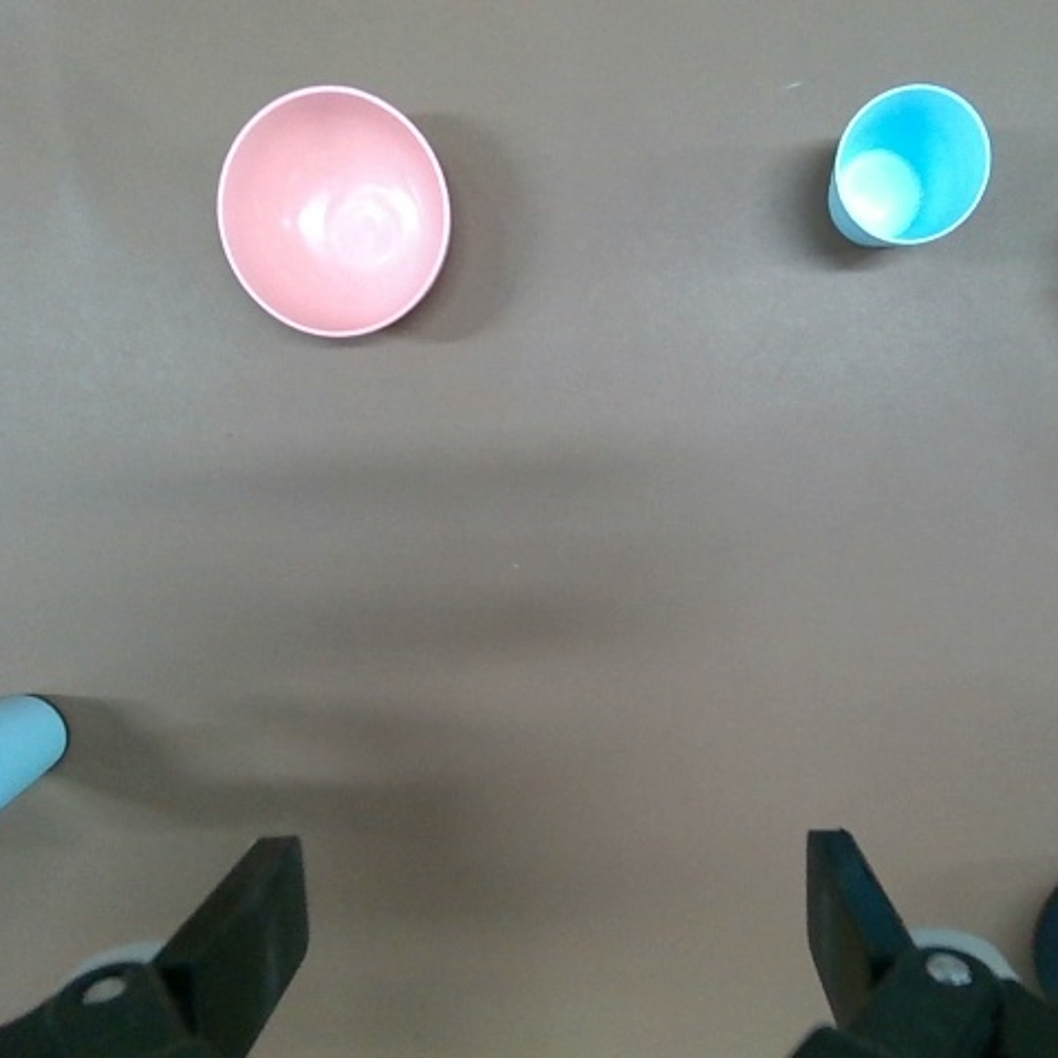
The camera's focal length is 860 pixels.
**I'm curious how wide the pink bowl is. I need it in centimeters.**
13.0

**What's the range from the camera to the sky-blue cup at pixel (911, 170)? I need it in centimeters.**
49.1

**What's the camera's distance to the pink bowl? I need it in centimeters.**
50.8

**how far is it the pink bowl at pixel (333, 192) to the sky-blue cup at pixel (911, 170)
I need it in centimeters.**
34.0

